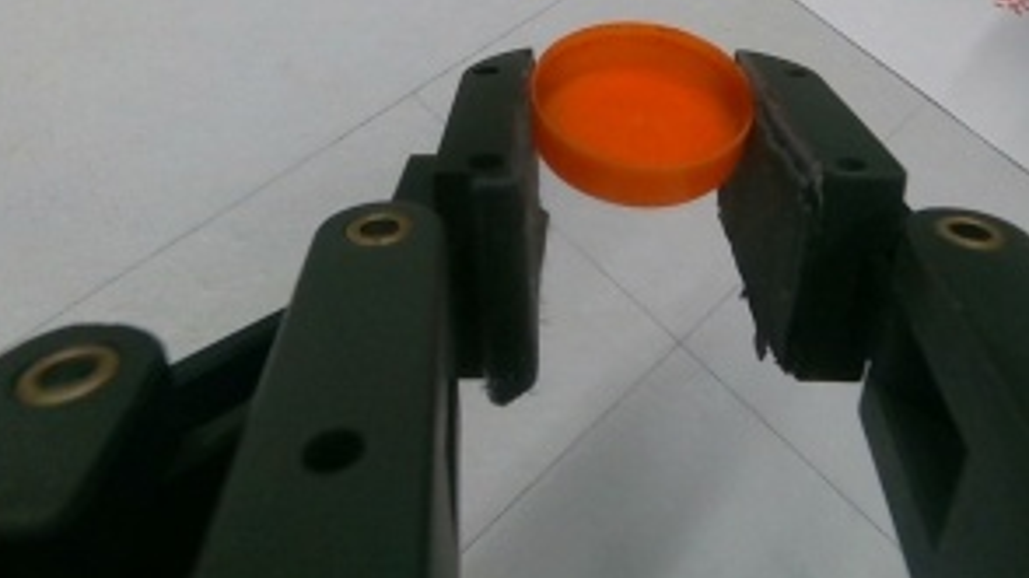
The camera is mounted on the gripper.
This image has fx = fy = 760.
how wide the cap is?
About 2.5 cm.
